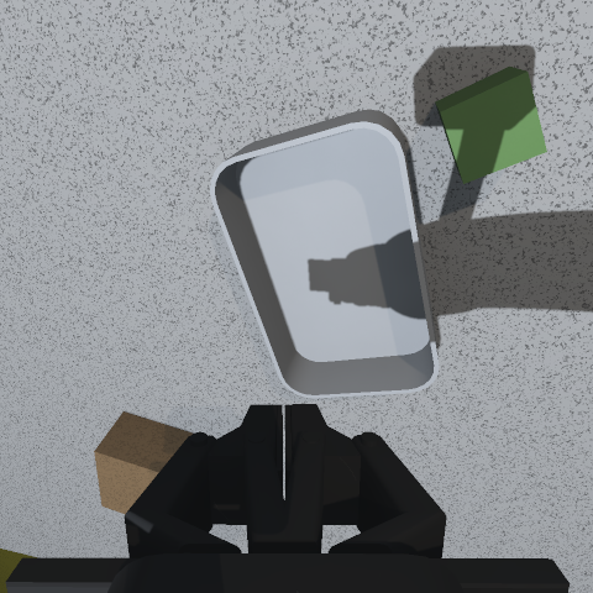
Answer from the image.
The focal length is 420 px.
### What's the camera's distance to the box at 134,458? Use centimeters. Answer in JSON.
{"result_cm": 34.7}

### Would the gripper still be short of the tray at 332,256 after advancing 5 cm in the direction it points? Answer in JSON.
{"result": true}

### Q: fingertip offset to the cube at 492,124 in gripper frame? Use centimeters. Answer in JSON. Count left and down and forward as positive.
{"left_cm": -8.5, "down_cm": -10.0, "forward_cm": 6.8}

